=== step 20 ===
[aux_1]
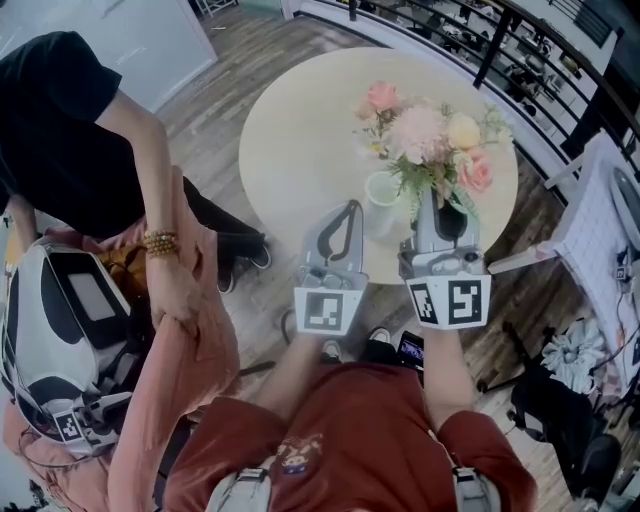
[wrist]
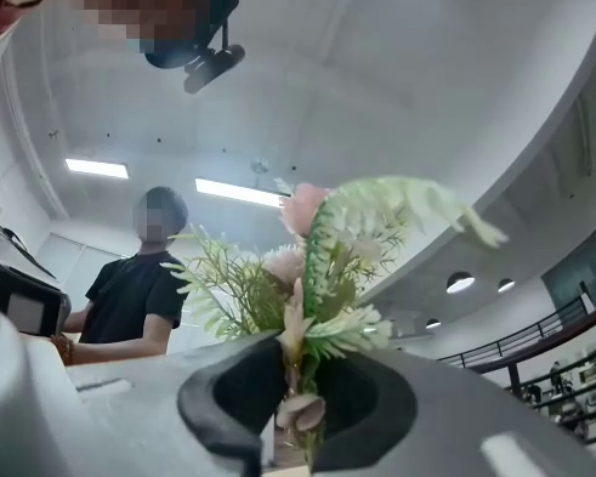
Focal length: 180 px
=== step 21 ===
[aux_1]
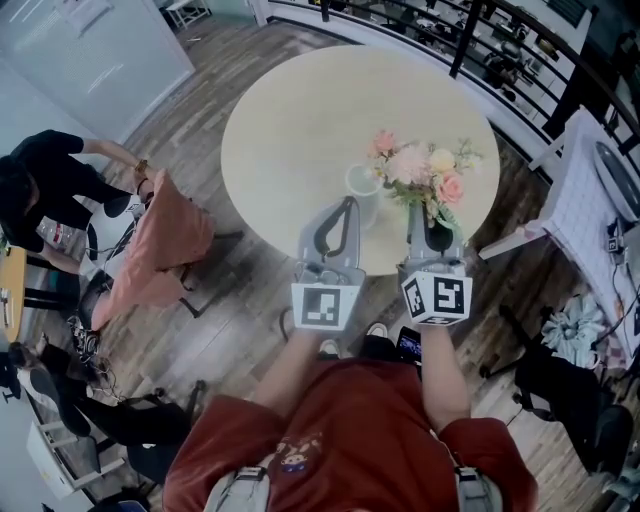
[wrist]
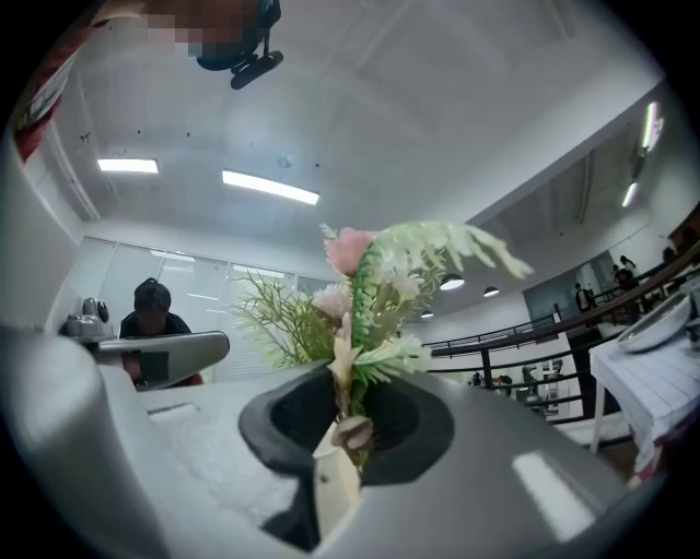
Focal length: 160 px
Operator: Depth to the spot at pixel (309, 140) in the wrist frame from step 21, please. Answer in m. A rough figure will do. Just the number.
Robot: 2.0
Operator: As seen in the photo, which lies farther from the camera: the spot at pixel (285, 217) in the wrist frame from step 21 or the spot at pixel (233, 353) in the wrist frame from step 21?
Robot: spot at pixel (285, 217) in the wrist frame from step 21
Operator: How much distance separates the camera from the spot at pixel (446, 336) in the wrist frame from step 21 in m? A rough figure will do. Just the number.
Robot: 7.0
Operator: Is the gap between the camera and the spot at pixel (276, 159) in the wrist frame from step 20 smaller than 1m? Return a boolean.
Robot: False
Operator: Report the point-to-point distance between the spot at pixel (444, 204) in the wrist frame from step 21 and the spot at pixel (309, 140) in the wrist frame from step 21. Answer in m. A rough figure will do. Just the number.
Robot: 2.1
